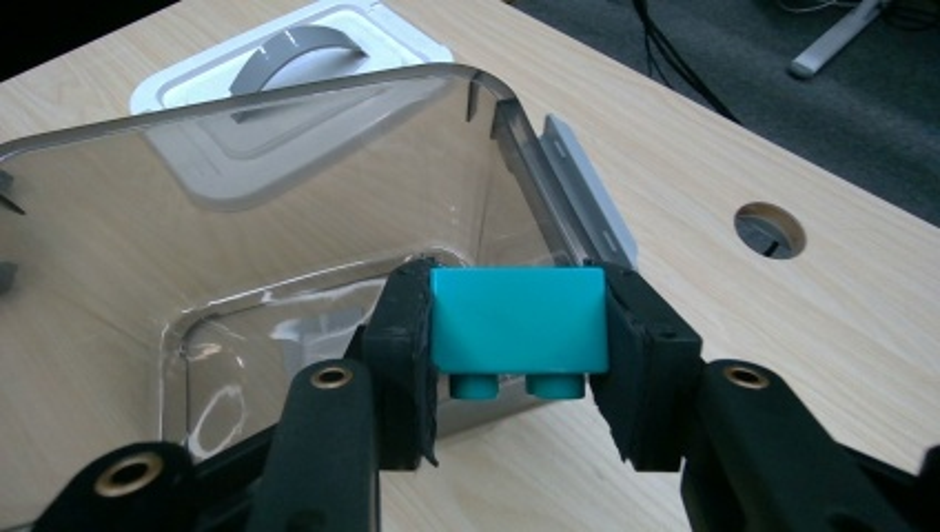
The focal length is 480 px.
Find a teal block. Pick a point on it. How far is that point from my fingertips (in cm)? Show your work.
Where the fingertips would meet: pixel (506, 302), depth ≈ 11.2 cm
Teal block: pixel (519, 315), depth ≈ 8.8 cm
Ahead = object depth - fingertip depth = 8.8 - 11.2 = -2.4 cm
Right of the fingertips ≈ 0.0 cm
Down from the fingertips ≈ 0.1 cm
Straight-line distance = √(ahead² + right² + down²) = √((-2.4)² + 0.0² + 0.1²) = 2.4 cm
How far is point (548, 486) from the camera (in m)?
0.25
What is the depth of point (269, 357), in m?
0.29
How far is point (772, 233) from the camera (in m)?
0.35
